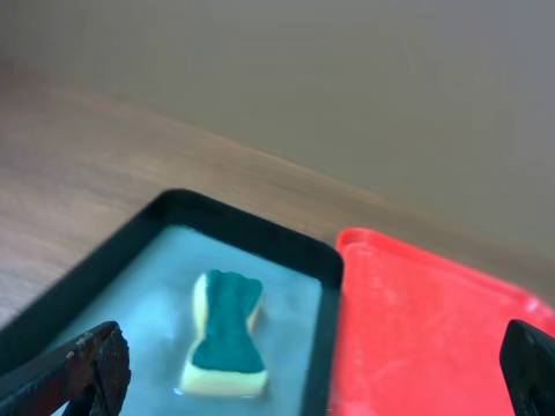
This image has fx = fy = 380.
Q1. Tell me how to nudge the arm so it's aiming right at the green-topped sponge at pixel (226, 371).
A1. Move the gripper 5.7cm to the left and 12.7cm down.

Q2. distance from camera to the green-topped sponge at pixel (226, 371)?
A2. It's 23.9cm away.

